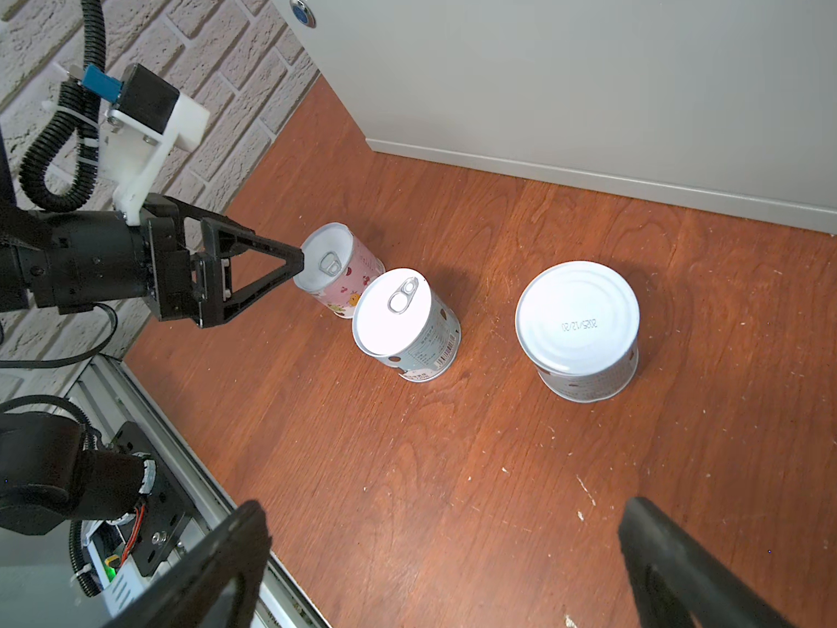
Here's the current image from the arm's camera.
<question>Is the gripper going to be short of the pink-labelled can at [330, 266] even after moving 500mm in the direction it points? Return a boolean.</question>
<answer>False</answer>
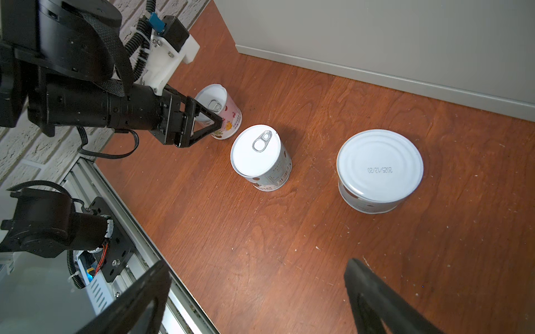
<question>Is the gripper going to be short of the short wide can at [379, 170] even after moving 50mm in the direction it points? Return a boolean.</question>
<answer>True</answer>
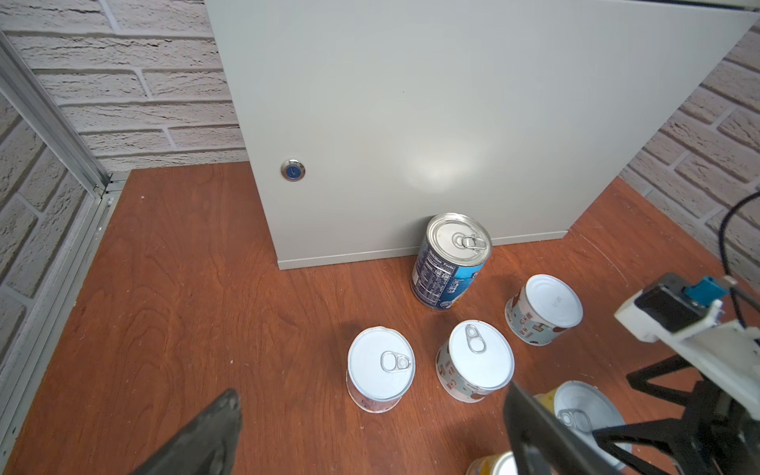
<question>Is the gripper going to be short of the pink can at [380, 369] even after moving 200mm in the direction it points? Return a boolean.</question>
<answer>False</answer>
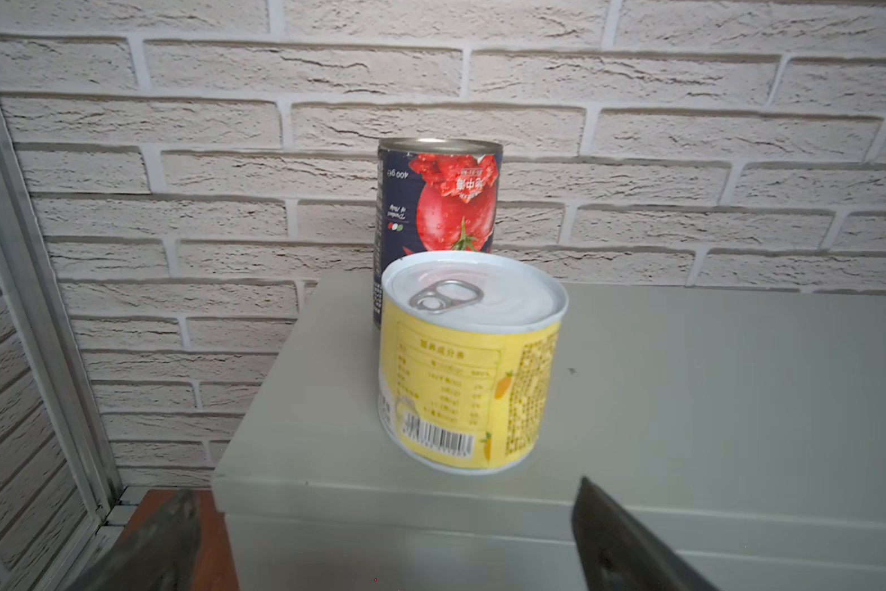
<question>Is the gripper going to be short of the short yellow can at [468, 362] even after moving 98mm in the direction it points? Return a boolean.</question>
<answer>False</answer>
